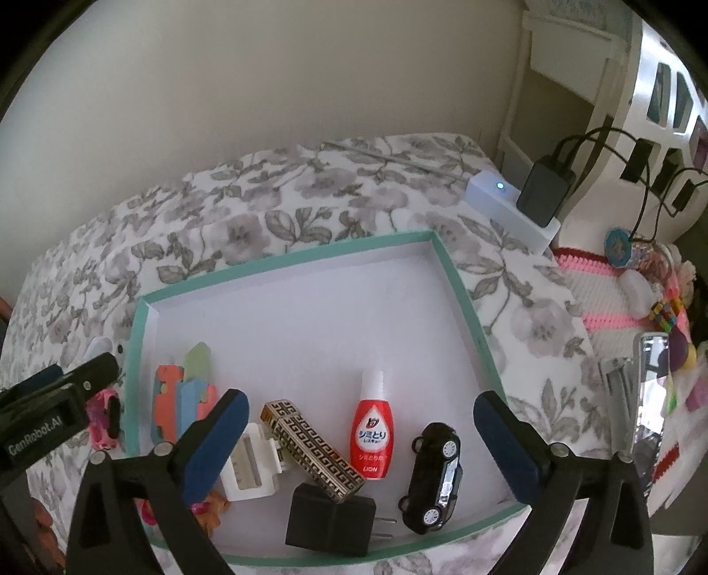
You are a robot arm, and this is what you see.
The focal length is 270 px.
The camera sees pixel column 455, row 162 at a depth of 32.8 centimetres.
Between pixel column 408, row 218 and pixel column 390, row 486, the one that lies farther from the camera is pixel column 408, row 218.
Pixel column 258, row 449 sits 15.0 centimetres from the camera.
In this image, the depth of pixel column 346, row 315 is roughly 22.0 centimetres.
Of pixel column 432, row 254 and pixel column 316, row 180, the shallower in depth is pixel column 432, row 254.
